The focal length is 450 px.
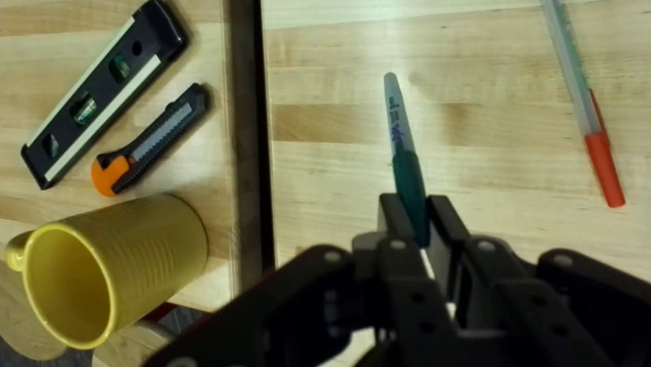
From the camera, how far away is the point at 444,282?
14.0 centimetres

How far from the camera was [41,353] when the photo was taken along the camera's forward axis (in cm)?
92.6

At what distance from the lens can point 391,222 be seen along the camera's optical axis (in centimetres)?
14.5

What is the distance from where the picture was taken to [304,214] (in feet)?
1.13

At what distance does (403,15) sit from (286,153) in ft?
0.42

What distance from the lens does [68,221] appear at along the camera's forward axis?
30.4cm

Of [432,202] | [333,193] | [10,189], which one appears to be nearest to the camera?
[432,202]

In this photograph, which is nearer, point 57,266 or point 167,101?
point 57,266

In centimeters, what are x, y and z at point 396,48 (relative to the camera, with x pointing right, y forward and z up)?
(4.5, 28.7, 8.6)

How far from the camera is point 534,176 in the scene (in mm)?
268

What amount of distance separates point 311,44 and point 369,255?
21.6 centimetres

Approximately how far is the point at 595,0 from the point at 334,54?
0.15 m

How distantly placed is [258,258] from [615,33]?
0.30 m

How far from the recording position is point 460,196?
29.0cm

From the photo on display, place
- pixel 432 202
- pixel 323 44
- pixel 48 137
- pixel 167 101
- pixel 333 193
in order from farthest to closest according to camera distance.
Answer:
1. pixel 48 137
2. pixel 167 101
3. pixel 333 193
4. pixel 323 44
5. pixel 432 202

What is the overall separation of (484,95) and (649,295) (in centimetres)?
18.5

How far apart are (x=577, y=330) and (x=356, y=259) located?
58 mm

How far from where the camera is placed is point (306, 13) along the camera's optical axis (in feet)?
1.01

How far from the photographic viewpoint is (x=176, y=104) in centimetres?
35.1

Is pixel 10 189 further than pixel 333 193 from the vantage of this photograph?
Yes

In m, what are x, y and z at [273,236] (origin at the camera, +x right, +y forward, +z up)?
(-0.045, 0.394, -0.046)

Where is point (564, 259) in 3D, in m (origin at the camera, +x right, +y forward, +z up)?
(0.063, 0.117, -0.020)

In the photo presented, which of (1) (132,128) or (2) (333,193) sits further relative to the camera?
(1) (132,128)
